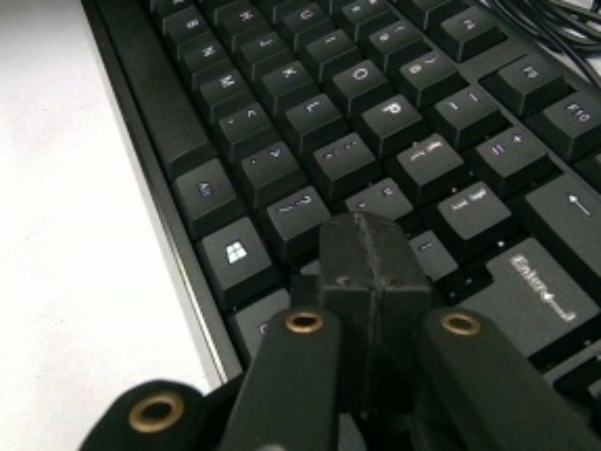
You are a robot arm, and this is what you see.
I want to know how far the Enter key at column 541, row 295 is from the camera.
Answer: Close to 9.9 centimetres.
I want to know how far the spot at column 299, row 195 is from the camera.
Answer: Close to 12.5 centimetres.
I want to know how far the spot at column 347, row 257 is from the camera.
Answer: Close to 7.5 centimetres.
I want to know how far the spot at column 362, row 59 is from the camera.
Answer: Close to 15.1 centimetres.
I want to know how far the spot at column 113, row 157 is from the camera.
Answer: Close to 17.0 centimetres.
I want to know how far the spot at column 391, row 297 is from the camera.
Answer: Close to 6.9 centimetres.
